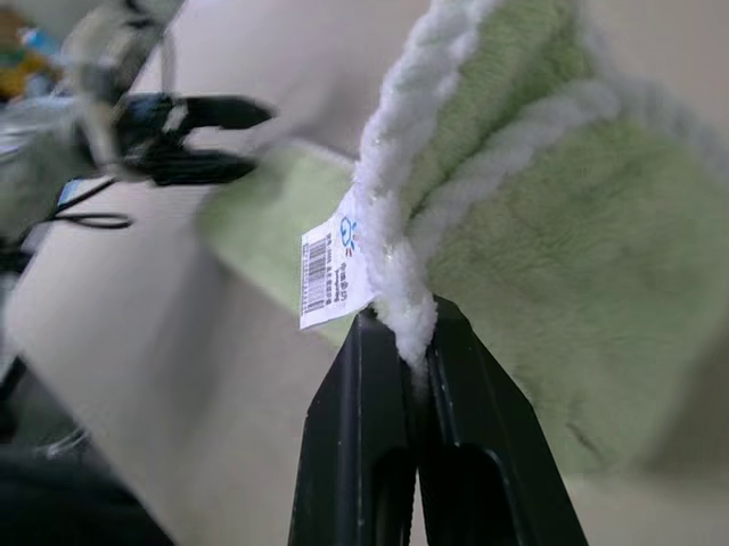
- Estimate the camera's range to the spot at pixel 420,287.
- roughly 0.074m
- Depth of the spot at pixel 204,114 from the viewer?
- roughly 0.339m
- Estimate how far from the lens the spot at pixel 134,331 is.
- roughly 0.392m
- Let me know the depth of the spot at pixel 581,61.
- roughly 0.095m
- What's nearer the camera in this picture, the spot at pixel 157,94 or the spot at pixel 402,67?
- the spot at pixel 402,67
- what's the real distance the spot at pixel 204,114 to the spot at pixel 459,185
- roughly 0.302m
- how far between the spot at pixel 581,61 and the spot at pixel 420,287
- roughly 0.064m
